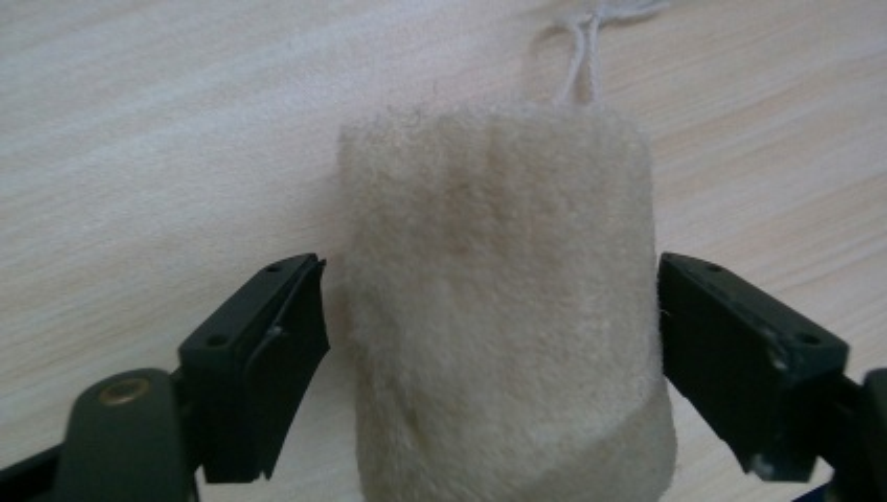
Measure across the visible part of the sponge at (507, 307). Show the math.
Actual size ≈ 5.3 cm
Edge pixels: (352, 318), (655, 297)
Apparent size = √((655 − 352)² + (318 − 297)²) = 304 px
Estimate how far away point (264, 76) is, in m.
0.111
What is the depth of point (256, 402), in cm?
6.6
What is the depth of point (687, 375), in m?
0.085
